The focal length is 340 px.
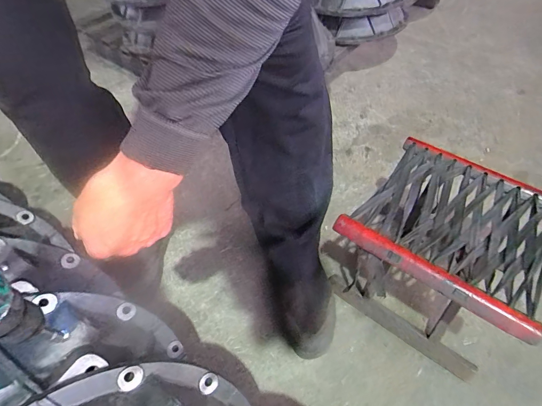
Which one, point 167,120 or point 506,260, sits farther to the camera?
point 506,260

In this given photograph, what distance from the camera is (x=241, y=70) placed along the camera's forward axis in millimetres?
304

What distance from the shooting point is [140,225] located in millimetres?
357

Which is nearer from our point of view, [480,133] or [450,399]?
[450,399]

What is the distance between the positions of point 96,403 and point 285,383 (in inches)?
13.08

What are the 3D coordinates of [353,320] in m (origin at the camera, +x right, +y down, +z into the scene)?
(0.163, 0.232, 0.659)

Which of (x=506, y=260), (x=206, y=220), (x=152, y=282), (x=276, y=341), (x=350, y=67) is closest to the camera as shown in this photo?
(x=506, y=260)

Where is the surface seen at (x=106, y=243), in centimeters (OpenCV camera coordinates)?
(-16.1, 4.0, 35.5)

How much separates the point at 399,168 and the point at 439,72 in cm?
98.3

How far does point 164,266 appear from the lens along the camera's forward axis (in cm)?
80.6

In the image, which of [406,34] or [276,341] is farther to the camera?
[406,34]

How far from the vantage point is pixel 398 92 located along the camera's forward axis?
1.202 metres

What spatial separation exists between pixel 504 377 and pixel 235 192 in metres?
0.704

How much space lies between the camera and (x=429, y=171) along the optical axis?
0.598m

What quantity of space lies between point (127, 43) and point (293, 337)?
1.141 metres

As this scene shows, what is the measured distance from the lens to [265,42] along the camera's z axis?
300mm

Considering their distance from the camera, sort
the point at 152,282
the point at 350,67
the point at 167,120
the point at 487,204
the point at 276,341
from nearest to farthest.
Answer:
the point at 167,120, the point at 487,204, the point at 276,341, the point at 152,282, the point at 350,67

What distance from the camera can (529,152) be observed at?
0.921 meters

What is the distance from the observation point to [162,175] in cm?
32.6

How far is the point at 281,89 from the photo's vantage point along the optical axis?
1.300ft

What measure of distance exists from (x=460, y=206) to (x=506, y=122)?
2.376 ft

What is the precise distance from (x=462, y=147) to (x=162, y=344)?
0.943m

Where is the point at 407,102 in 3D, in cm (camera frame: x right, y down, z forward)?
(48.4, -35.8, 116.7)
